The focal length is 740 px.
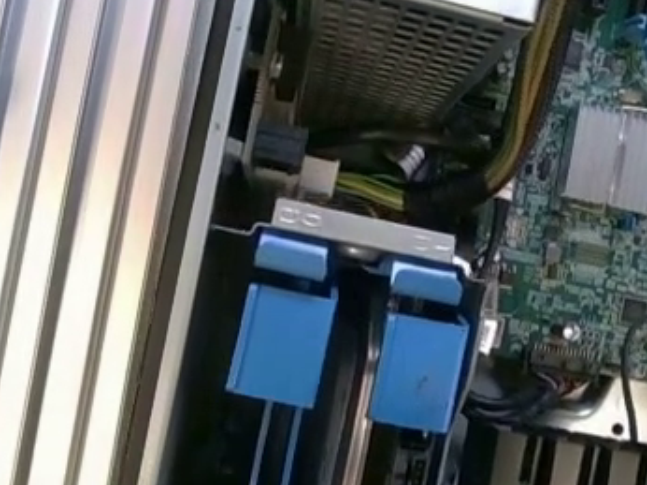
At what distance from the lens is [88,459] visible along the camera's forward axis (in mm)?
324

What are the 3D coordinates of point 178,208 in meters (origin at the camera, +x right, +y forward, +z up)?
(-0.031, 0.159, 0.007)

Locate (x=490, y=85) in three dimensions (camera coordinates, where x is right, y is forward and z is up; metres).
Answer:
(0.072, 0.313, 0.067)

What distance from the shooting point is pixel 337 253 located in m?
0.180

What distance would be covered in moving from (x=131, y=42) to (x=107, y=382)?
0.490 ft

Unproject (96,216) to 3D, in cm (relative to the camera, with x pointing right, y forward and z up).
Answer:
(-9.9, 32.7, 1.1)

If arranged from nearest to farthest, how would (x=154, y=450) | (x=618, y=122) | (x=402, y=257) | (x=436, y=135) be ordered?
(x=154, y=450) → (x=402, y=257) → (x=436, y=135) → (x=618, y=122)

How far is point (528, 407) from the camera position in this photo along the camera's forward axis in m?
0.297

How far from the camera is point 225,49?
16.0 cm

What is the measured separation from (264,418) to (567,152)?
7.41 inches

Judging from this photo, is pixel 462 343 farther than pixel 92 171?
No

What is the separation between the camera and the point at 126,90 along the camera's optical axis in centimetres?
33.0

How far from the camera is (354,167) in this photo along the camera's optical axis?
0.255 metres

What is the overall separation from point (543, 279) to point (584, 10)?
11.8 centimetres

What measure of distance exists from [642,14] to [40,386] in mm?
308

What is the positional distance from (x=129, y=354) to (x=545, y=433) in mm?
180

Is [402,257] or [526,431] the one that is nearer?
[402,257]

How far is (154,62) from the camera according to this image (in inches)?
13.03

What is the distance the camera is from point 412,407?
17.1cm

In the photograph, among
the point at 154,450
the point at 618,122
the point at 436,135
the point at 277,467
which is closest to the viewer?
the point at 154,450

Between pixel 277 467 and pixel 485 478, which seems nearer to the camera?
pixel 277 467

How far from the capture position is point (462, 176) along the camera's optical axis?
24.5 centimetres
